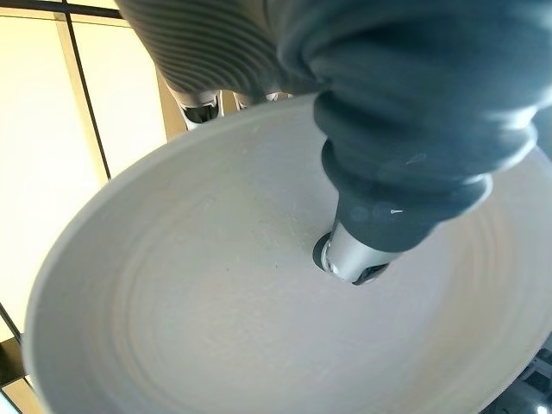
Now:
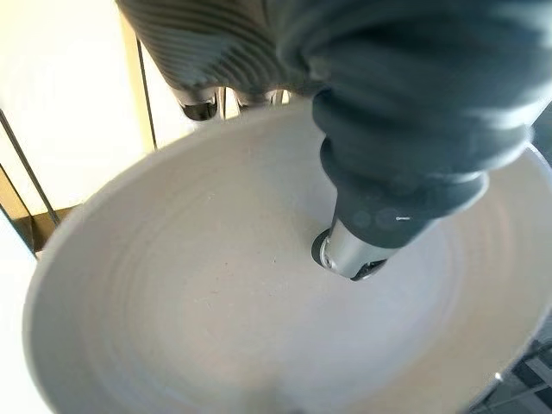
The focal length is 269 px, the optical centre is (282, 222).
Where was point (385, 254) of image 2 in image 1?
on the gripper
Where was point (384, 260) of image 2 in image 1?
on the gripper
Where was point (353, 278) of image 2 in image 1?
on the gripper
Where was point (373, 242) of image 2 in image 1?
on the gripper
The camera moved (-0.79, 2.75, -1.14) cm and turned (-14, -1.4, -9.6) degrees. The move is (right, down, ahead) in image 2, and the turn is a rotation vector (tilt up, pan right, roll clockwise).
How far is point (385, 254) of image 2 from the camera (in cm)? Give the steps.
Match in image 1: it moves with the camera, so can't triangulate
Depth by eye ≈ 8.8 cm
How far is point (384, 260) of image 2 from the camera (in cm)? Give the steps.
Match in image 1: it moves with the camera, so can't triangulate
Depth by eye ≈ 9.7 cm
